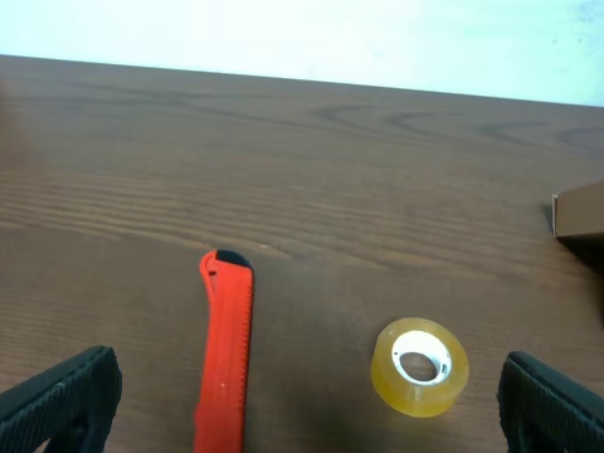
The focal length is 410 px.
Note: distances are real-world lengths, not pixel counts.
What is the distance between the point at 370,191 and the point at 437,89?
0.26 m

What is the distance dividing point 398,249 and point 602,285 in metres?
0.16

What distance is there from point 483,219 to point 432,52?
0.27m

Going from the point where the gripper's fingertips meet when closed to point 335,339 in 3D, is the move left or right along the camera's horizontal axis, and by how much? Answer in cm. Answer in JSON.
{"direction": "right", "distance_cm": 2.2}

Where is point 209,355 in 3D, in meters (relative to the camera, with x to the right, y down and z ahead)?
(-0.053, 0.075, 0.236)

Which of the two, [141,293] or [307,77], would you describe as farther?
[307,77]

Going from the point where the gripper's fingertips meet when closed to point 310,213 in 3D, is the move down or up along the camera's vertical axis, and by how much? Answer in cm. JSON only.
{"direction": "up", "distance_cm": 4.5}

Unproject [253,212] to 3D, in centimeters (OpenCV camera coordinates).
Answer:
(-4.2, -1.3, 35.7)

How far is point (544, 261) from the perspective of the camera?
0.33 metres

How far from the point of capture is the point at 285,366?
0.25 m

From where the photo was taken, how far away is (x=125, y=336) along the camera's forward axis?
10.24 inches

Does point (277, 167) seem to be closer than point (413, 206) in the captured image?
No

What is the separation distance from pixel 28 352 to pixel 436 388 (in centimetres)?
24.3

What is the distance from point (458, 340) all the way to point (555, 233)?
156 mm

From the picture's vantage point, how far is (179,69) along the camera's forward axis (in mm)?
585

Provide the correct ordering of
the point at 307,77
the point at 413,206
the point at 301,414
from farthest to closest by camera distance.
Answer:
the point at 307,77 → the point at 413,206 → the point at 301,414

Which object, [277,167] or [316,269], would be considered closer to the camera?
[316,269]

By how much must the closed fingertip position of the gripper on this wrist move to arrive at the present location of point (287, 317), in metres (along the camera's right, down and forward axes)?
(-0.010, 0.028, 0.181)

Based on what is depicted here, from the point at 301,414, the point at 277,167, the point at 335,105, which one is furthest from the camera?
the point at 335,105

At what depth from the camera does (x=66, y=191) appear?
36.9 centimetres

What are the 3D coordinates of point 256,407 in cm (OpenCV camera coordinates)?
(-2.6, 10.2, 23.0)

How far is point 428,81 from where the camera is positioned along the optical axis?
1.790ft

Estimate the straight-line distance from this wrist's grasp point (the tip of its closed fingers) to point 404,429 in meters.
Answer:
0.16

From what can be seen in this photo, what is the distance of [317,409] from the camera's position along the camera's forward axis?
230 millimetres

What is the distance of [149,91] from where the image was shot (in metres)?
0.53

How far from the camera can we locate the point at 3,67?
0.57m

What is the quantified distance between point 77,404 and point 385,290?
0.24 m
